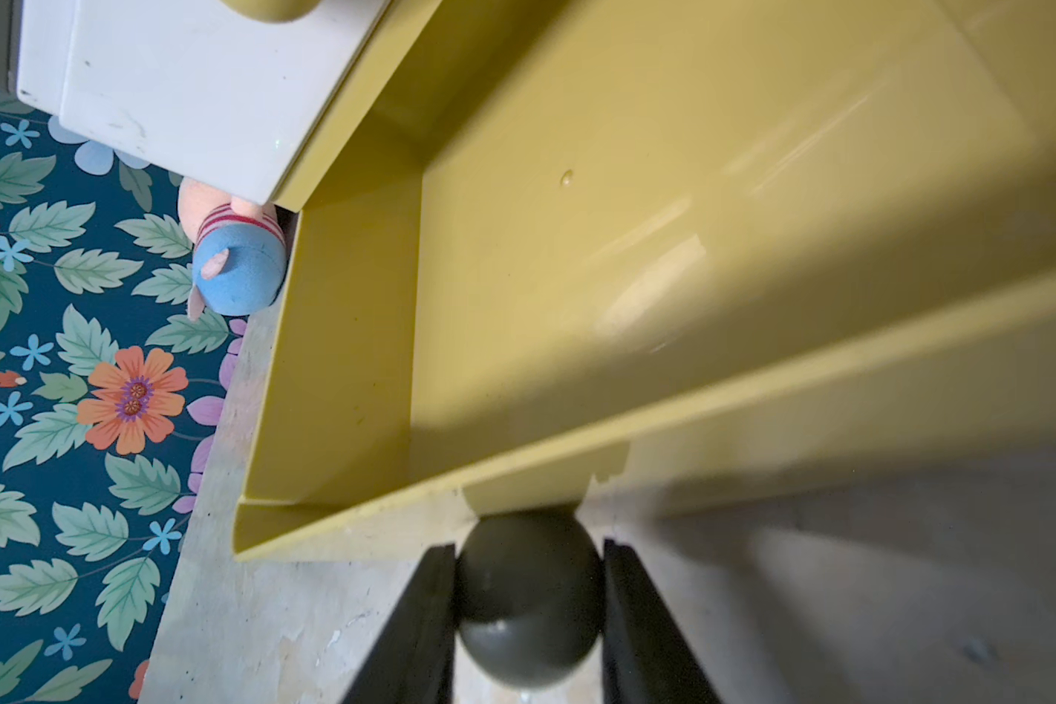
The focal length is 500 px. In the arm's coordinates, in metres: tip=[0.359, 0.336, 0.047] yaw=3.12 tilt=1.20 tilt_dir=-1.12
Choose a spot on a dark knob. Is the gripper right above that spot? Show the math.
Dark knob: pixel (526, 607)
Spot straight below the gripper: (518, 572)
Gap right in the image: about 0.011 m
Gap up in the image: about -0.005 m
Image right, in the arm's axes = (cos(yaw), sin(yaw)) = (cos(3.12), sin(3.12)) = (-1.000, 0.022)
Image up, in the arm's axes = (-sin(yaw), cos(yaw)) = (-0.022, -1.000)
Move = gap right * image right + gap up * image up = 0.011 * (-1.000, 0.022) + (-0.005) * (-0.022, -1.000) = (-0.011, 0.005) m
Goal = tip + move = (0.359, 0.336) + (-0.011, 0.005) = (0.348, 0.341) m
Distance to move = sqrt((-0.011)^2 + 0.005^2) = 0.012 m
Lined up (within 0.02 m)? 0.012 < 0.02, so yes
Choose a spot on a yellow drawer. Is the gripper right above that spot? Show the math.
Yellow drawer: pixel (350, 332)
Spot straight below the gripper: (518, 572)
Gap right in the image: about -0.091 m
Gap up in the image: about 0.076 m
Image right, in the arm's axes = (cos(yaw), sin(yaw)) = (cos(3.12), sin(3.12)) = (-1.000, 0.022)
Image up, in the arm's axes = (-sin(yaw), cos(yaw)) = (-0.022, -1.000)
Move = gap right * image right + gap up * image up = -0.091 * (-1.000, 0.022) + 0.076 * (-0.022, -1.000) = (0.089, -0.078) m
Goal = tip + move = (0.359, 0.336) + (0.089, -0.078) = (0.448, 0.258) m
Distance to move = sqrt(0.089^2 + (-0.078)^2) = 0.118 m
Lined up (within 0.02 m)? 0.118 >= 0.02, so no
